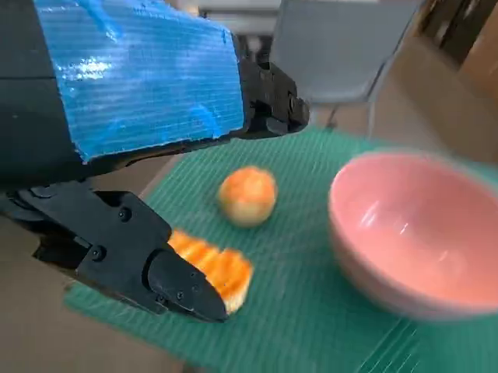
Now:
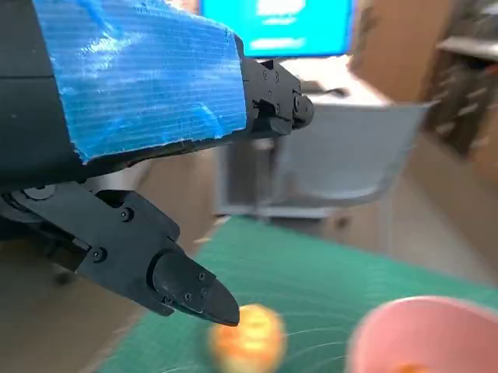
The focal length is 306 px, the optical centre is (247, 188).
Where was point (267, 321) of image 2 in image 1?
[261, 177]
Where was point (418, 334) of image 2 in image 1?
[382, 182]
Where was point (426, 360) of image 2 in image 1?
[386, 202]
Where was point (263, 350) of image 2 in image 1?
[261, 196]
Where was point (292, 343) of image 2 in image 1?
[284, 198]
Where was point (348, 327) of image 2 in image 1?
[328, 187]
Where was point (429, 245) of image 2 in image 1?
[409, 149]
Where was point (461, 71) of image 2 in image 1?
out of view
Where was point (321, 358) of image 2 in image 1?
[306, 207]
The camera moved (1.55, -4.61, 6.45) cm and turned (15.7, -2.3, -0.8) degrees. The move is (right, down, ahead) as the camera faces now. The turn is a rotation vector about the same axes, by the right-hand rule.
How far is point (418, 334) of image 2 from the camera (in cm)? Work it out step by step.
Match in image 1: (382, 182)
Lens distortion: small
With the camera's turn undone = (382, 182) rotated by (-15.7, 2.3, 0.8) degrees = (401, 270)
Disparity in y = 270 - 334 = -64 px
Pixels from centre = 270 - 188 = 82 px
Depth = (focal length * move down - pixels from centre * move ahead) / disparity = (306 * (-4.61) - 82 * 6.45) / (-64) = (-1410.66 - 528.9) / (-64) = -1939.56 / (-64) = 30.3 cm
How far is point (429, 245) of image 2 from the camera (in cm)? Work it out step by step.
Match in image 1: (409, 149)
Lens distortion: small
With the camera's turn undone = (409, 149) rotated by (-15.7, 2.3, 0.8) degrees = (426, 236)
Disparity in y = 236 - 245 = -9 px, too small to triangulate
Estimated depth: about 162.2 cm
